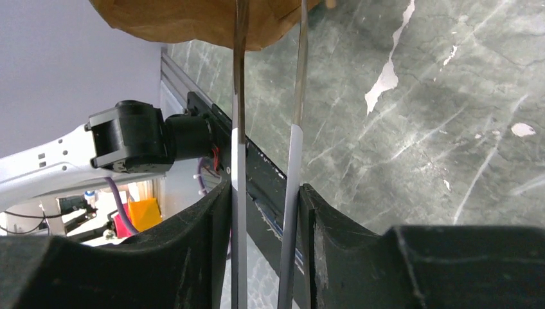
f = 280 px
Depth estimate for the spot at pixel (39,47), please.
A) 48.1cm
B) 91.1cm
A) 48.1cm
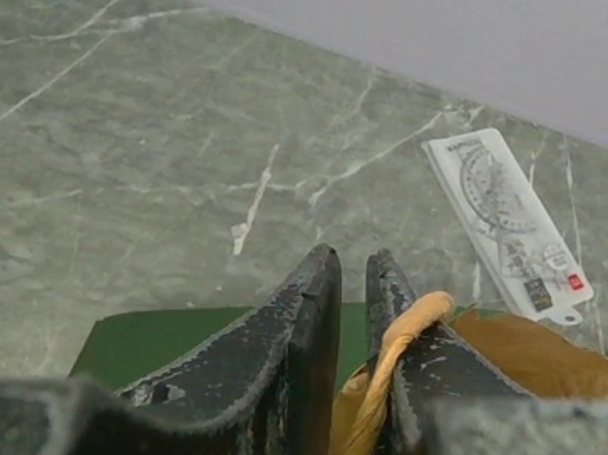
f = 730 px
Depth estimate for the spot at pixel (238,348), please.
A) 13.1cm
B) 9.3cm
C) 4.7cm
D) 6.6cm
B) 9.3cm
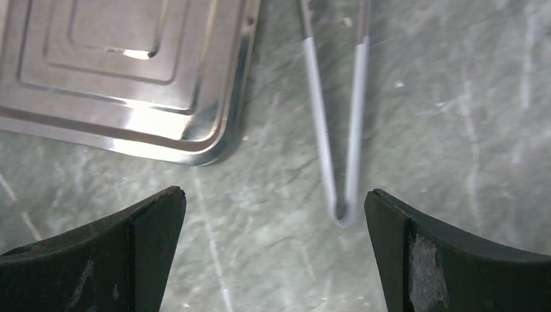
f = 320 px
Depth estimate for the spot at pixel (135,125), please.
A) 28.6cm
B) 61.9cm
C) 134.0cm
A) 28.6cm
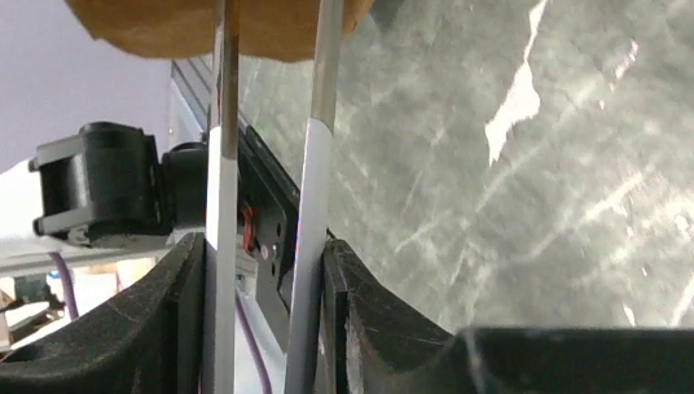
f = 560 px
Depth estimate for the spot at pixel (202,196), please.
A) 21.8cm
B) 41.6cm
B) 41.6cm
